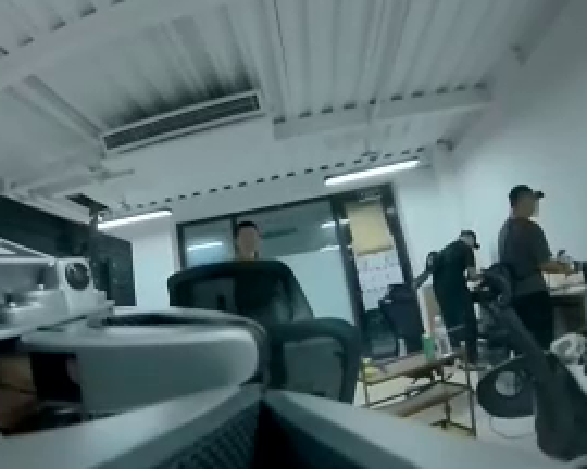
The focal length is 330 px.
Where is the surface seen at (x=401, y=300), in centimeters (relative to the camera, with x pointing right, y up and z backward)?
(90.1, -55.5, -268.2)

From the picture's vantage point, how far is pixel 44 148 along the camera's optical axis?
8.414 feet

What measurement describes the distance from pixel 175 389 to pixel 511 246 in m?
2.594

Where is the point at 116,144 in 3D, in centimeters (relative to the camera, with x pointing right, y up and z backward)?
(-145.9, 74.3, -240.7)

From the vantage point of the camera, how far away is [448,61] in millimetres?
2639

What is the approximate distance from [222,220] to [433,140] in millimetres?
3093

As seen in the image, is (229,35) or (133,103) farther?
(133,103)

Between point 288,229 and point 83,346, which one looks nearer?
point 83,346

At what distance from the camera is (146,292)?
14.578 feet

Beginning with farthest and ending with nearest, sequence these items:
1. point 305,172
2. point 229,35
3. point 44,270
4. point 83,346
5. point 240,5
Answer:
point 305,172
point 229,35
point 240,5
point 44,270
point 83,346

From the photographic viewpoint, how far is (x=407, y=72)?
9.016 ft

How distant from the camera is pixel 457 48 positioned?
2478 mm

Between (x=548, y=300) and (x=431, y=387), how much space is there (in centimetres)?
114.5

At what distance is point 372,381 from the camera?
1.552 metres

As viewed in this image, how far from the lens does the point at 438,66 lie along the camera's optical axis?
2698mm

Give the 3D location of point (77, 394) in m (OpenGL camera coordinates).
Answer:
(-0.088, -0.068, -0.112)

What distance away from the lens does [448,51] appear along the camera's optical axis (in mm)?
2493

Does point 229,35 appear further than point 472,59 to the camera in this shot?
No

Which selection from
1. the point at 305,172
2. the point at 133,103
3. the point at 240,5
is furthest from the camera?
the point at 305,172

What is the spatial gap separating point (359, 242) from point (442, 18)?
2.904m

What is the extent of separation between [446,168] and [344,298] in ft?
7.372

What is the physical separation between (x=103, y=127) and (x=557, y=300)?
4041 millimetres

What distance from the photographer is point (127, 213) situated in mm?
4061
